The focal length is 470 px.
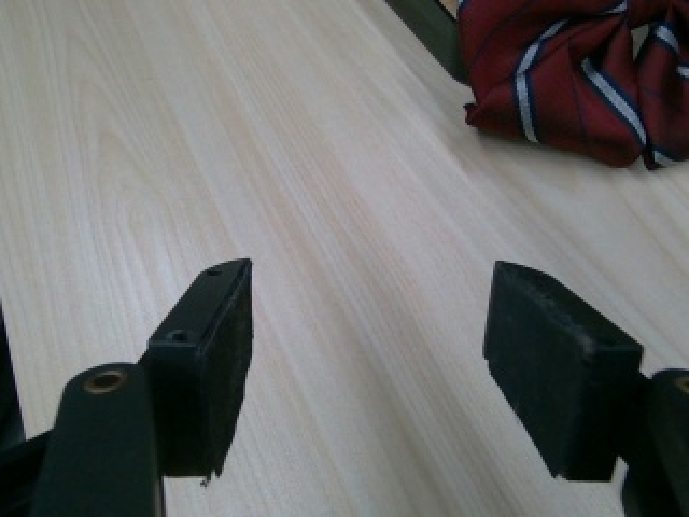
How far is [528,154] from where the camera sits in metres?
0.199

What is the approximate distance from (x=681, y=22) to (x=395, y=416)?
0.179m

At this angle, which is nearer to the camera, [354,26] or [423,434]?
[423,434]

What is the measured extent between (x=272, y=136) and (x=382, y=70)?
0.062 metres

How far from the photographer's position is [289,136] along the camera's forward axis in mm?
215

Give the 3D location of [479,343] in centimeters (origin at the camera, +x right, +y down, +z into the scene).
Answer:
(4.9, 3.1, 17.3)

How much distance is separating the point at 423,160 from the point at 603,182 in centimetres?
7.2

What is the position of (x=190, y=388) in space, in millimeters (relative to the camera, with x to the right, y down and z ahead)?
(-24, 20, 72)

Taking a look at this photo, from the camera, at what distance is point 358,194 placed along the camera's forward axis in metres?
0.200

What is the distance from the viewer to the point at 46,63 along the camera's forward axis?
25.4 cm

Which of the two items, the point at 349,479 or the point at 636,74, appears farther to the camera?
the point at 636,74

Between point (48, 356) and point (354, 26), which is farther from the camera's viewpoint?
point (354, 26)

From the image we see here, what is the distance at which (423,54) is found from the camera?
225 millimetres

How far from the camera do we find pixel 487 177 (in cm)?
19.7

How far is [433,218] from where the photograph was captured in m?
0.193

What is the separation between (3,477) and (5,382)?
24.6 centimetres

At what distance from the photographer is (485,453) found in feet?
0.522

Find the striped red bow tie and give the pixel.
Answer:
(625,74)
